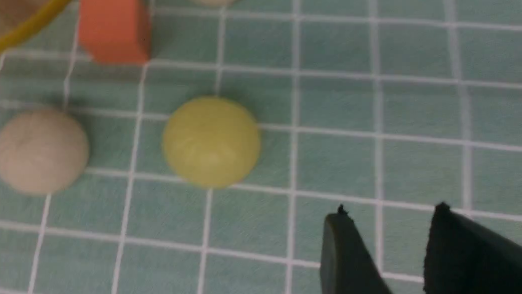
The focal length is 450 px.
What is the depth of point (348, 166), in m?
0.269
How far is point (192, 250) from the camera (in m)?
0.266
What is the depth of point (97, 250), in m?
0.271
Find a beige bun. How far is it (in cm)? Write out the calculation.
Location: (40, 151)
Opposite edges: (20, 113), (61, 189)
Apparent size = sqrt((61 - 20)**2 + (189 - 113)**2) = 86 px
Physical size ~ 5.0 cm
Depth = focal length * physical size / apparent size = 450 * 5.0 / 86 = 26.2 cm
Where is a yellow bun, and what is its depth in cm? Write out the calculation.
Location: (211, 141)
Opposite edges: (165, 126), (259, 158)
Apparent size = sqrt((259 - 165)**2 + (158 - 126)**2) = 99 px
Physical size ~ 5.5 cm
Depth = focal length * physical size / apparent size = 450 * 5.5 / 99 = 25.0 cm
